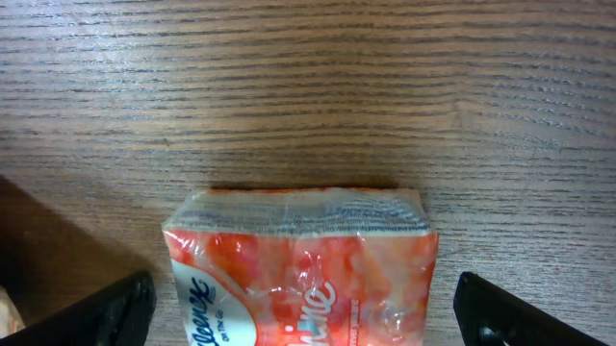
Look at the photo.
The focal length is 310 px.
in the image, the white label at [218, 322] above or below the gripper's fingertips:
below
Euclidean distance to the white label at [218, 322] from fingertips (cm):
3
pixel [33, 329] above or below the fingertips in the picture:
below
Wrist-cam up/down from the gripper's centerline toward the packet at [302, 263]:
up
